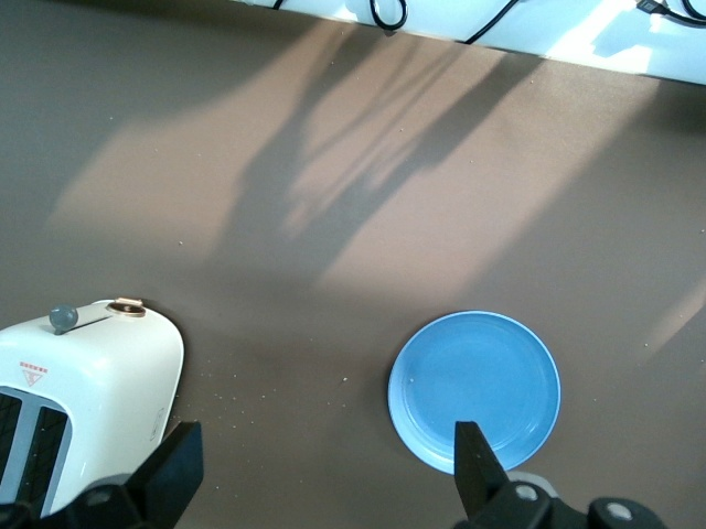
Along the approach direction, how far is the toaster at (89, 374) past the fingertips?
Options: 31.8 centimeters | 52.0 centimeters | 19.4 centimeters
19.4 centimeters
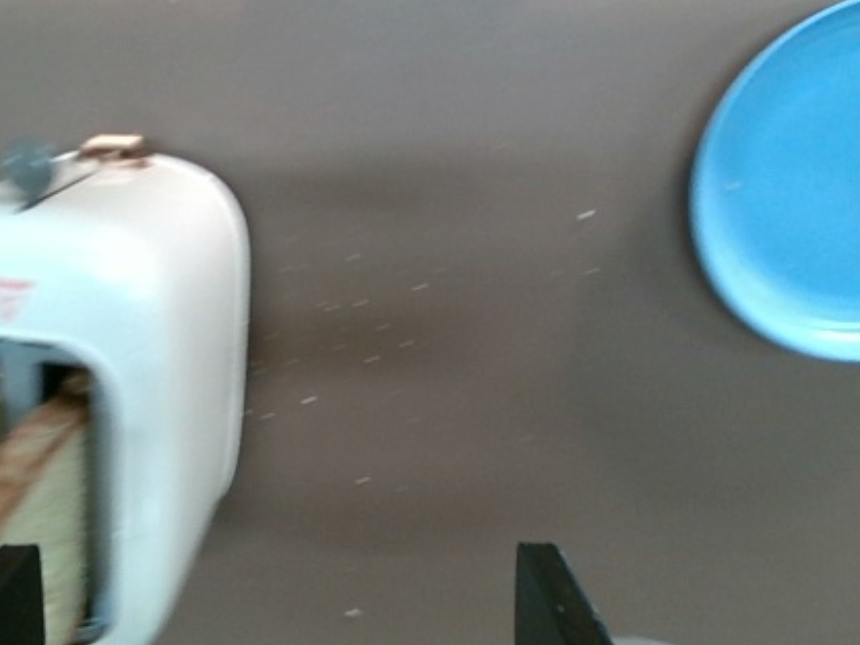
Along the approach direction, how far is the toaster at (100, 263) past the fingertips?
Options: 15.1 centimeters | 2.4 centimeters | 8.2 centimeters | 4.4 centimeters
15.1 centimeters
